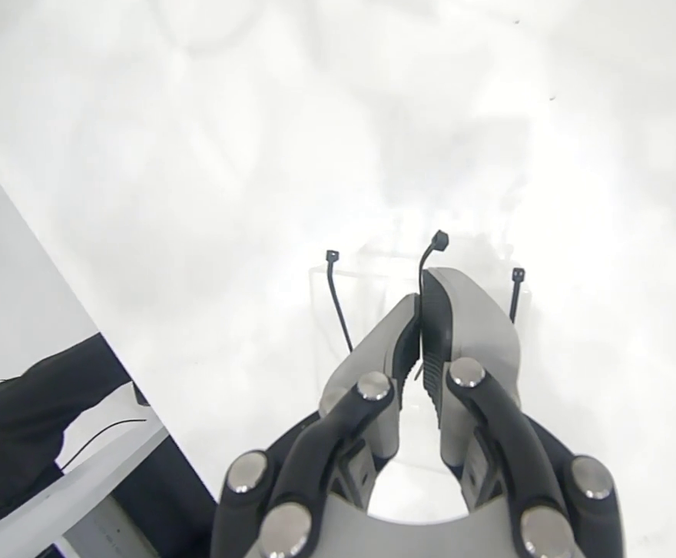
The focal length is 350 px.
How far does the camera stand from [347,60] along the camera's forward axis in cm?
16.8

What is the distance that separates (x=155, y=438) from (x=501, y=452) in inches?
24.17

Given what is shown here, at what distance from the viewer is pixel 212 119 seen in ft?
0.69

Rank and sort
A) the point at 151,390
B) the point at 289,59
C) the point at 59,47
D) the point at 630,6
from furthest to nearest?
the point at 151,390 > the point at 59,47 > the point at 289,59 > the point at 630,6

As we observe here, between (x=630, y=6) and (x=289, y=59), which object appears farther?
(x=289, y=59)

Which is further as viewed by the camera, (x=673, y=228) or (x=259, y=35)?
(x=259, y=35)

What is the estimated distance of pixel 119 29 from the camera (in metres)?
0.22

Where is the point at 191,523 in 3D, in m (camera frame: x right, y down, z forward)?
(-0.230, 0.408, 0.631)

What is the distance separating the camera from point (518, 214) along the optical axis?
0.480ft

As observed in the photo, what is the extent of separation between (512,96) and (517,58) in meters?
0.01

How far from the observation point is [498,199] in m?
0.15

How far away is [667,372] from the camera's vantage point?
128 millimetres

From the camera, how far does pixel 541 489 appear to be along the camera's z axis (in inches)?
2.11

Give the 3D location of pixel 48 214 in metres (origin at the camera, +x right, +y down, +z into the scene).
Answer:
(-0.188, -0.043, 0.289)

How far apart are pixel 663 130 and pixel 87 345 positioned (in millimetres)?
1045

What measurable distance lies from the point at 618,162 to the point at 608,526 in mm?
139

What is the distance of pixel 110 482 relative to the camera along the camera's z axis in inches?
17.23

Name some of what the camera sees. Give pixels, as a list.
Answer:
- thin black zip tie [440, 241]
